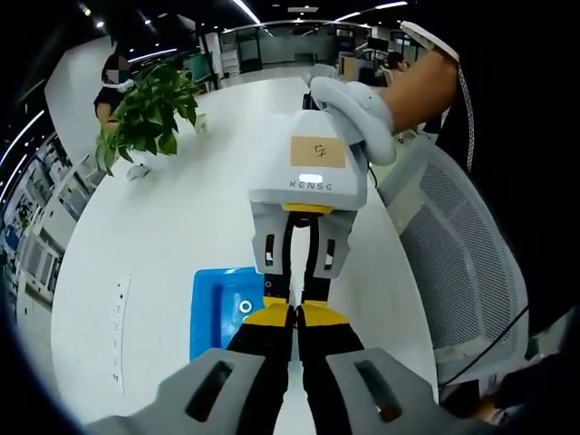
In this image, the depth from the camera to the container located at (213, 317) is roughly 9.8 inches.
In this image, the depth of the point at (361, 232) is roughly 13.2 inches.
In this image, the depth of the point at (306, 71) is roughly 160.3 inches.
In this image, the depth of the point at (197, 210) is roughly 15.7 inches.
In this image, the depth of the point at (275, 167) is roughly 3.2 inches.
